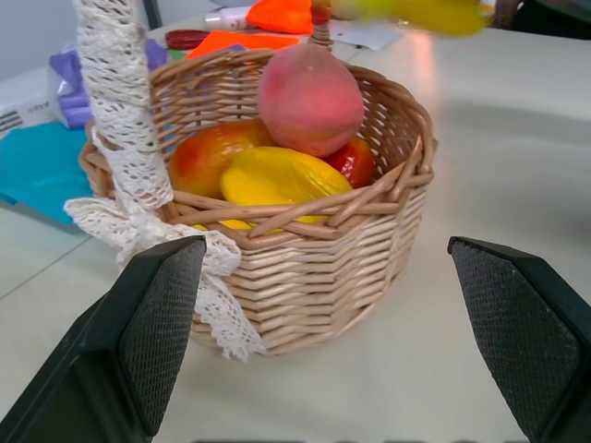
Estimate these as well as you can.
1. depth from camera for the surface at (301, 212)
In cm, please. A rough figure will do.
approx. 14 cm
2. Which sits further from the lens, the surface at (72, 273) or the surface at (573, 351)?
the surface at (72, 273)
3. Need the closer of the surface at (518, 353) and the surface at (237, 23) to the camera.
the surface at (518, 353)
